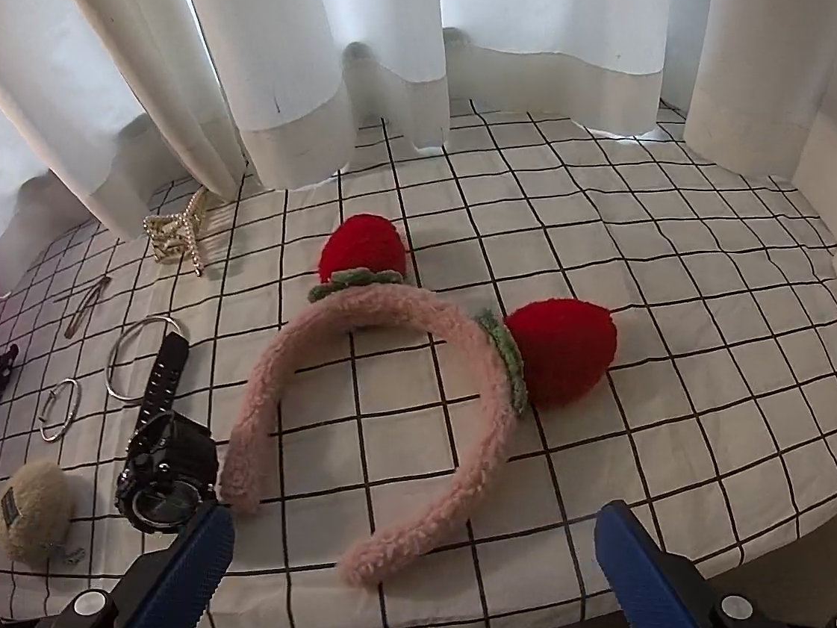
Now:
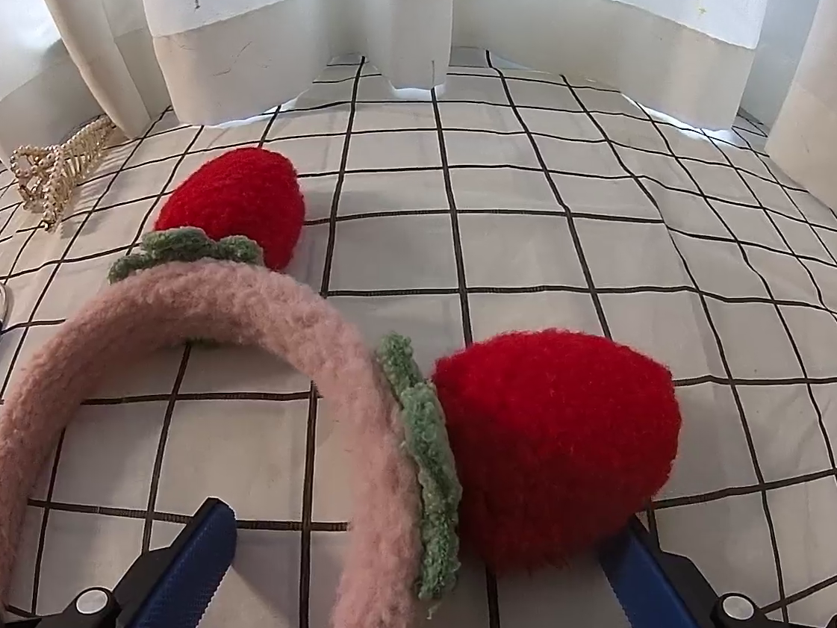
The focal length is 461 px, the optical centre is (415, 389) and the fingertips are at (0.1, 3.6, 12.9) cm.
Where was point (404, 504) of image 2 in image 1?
[502, 372]
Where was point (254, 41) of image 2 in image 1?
[320, 129]
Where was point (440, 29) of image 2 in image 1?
[442, 104]
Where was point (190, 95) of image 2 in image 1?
[275, 170]
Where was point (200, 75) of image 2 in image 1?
[283, 157]
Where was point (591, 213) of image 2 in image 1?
[557, 224]
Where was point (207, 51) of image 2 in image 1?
[288, 140]
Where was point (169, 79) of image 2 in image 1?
[257, 159]
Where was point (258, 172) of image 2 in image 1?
[381, 232]
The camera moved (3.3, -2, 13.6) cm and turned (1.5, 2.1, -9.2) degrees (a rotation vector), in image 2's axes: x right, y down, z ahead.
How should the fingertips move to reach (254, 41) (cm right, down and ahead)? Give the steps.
Match in image 1: (320, 129)
Lens distortion: too large to triangulate
Estimated depth ≈ 18.4 cm
Right of the camera ≈ -8.7 cm
Down from the camera ≈ -18.8 cm
From the fingertips = (right, down, depth) − fingertips = (-8.7, -18.8, 18.4) − (0.1, 3.6, 12.9) = (-8.8, -22.4, 5.5) cm
Would the fingertips close on that exact spot? no
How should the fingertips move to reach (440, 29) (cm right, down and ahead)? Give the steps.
Match in image 1: (442, 104)
Lens distortion: too large to triangulate
Estimated depth ≈ 19.8 cm
Right of the camera ≈ 1.3 cm
Down from the camera ≈ -20.1 cm
From the fingertips = (right, down, depth) − fingertips = (1.3, -20.1, 19.8) − (0.1, 3.6, 12.9) = (1.2, -23.7, 6.9) cm
Would the fingertips close on that exact spot? no
